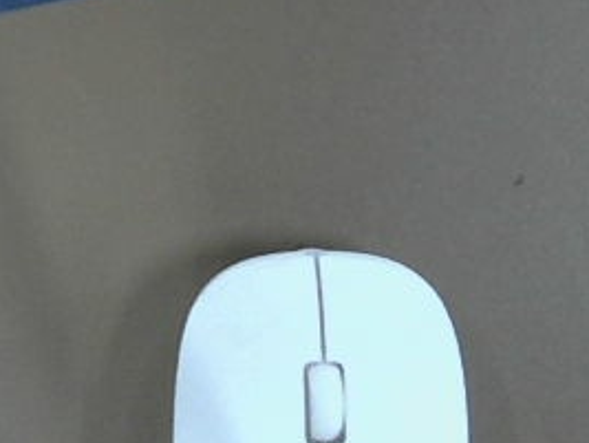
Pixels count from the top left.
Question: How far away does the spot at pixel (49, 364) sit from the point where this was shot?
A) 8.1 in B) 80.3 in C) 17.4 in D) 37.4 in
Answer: A)

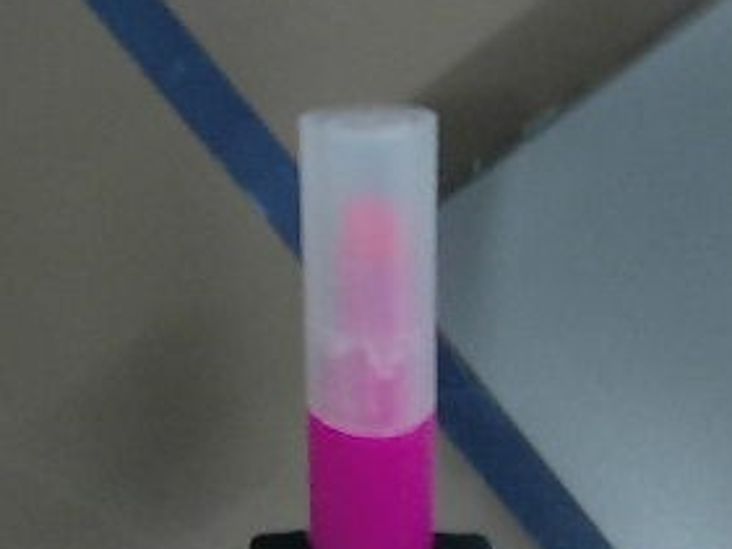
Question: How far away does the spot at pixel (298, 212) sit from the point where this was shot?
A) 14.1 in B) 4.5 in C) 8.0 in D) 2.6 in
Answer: C)

